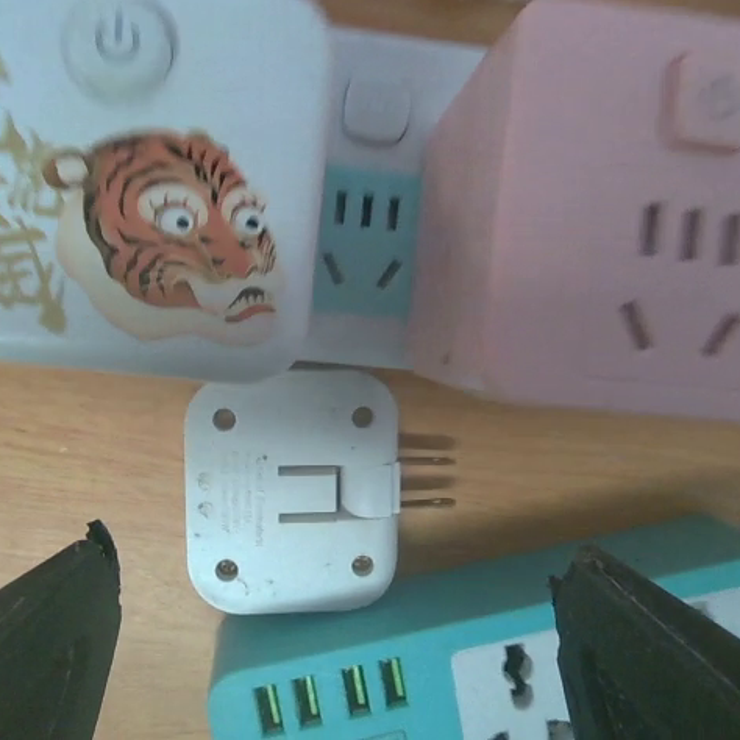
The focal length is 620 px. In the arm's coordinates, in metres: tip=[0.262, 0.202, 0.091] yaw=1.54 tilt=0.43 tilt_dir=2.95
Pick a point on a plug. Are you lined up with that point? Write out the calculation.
Plug: at (292, 514)
Going straight down, the gripper lands at: (319, 483)
Offset right in the picture ~ -0.008 m
Offset up in the picture ~ -0.008 m
Picture right, in the arm's axes = (cos(yaw), sin(yaw)) = (cos(1.54), sin(1.54)) = (0.031, 1.000)
Picture up, in the arm's axes = (-sin(yaw), cos(yaw)) = (-1.000, 0.031)
Move = offset right * picture right + offset up * picture up = -0.008 * (0.031, 1.000) + (-0.008) * (-1.000, 0.031) = (0.008, -0.008) m
Target = tip + move = (0.262, 0.202) + (0.008, -0.008) = (0.270, 0.194) m
Distance to move = sqrt(0.008**2 + (-0.008)**2) = 0.011 m
Lined up (within 0.02 m)? 0.011 < 0.02, so yes
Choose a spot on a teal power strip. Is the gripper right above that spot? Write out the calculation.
Teal power strip: at (511, 662)
Going straight down, the gripper lands at: (319, 483)
Offset right in the picture ~ 0.047 m
Offset up in the picture ~ -0.045 m
Picture right, in the arm's axes = (cos(yaw), sin(yaw)) = (cos(1.54), sin(1.54)) = (0.031, 1.000)
Picture up, in the arm's axes = (-sin(yaw), cos(yaw)) = (-1.000, 0.031)
Move = offset right * picture right + offset up * picture up = 0.047 * (0.031, 1.000) + (-0.045) * (-1.000, 0.031) = (0.046, 0.046) m
Target = tip + move = (0.262, 0.202) + (0.046, 0.046) = (0.308, 0.248) m
Distance to move = sqrt(0.046**2 + 0.046**2) = 0.065 m
Lined up (within 0.02 m)? 0.065 >= 0.02, so no
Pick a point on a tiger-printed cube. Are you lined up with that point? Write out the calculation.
Tiger-printed cube: at (89, 178)
Going straight down, the gripper lands at: (319, 483)
Offset right in the picture ~ -0.035 m
Offset up in the picture ~ 0.058 m
Picture right, in the arm's axes = (cos(yaw), sin(yaw)) = (cos(1.54), sin(1.54)) = (0.031, 1.000)
Picture up, in the arm's axes = (-sin(yaw), cos(yaw)) = (-1.000, 0.031)
Move = offset right * picture right + offset up * picture up = -0.035 * (0.031, 1.000) + 0.058 * (-1.000, 0.031) = (-0.059, -0.033) m
Target = tip + move = (0.262, 0.202) + (-0.059, -0.033) = (0.203, 0.169) m
Distance to move = sqrt((-0.059)**2 + (-0.033)**2) = 0.068 m
Lined up (within 0.02 m)? 0.068 >= 0.02, so no
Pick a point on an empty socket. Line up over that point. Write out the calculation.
Empty socket: at (362, 241)
Going straight down, the gripper lands at: (319, 483)
Offset right in the picture ~ 0.009 m
Offset up in the picture ~ 0.060 m
Picture right, in the arm's axes = (cos(yaw), sin(yaw)) = (cos(1.54), sin(1.54)) = (0.031, 1.000)
Picture up, in the arm's axes = (-sin(yaw), cos(yaw)) = (-1.000, 0.031)
Move = offset right * picture right + offset up * picture up = 0.009 * (0.031, 1.000) + 0.060 * (-1.000, 0.031) = (-0.060, 0.011) m
Target = tip + move = (0.262, 0.202) + (-0.060, 0.011) = (0.202, 0.213) m
Distance to move = sqrt((-0.060)**2 + 0.011**2) = 0.061 m
Already lined up (within 0.02 m)? 0.061 >= 0.02, so no
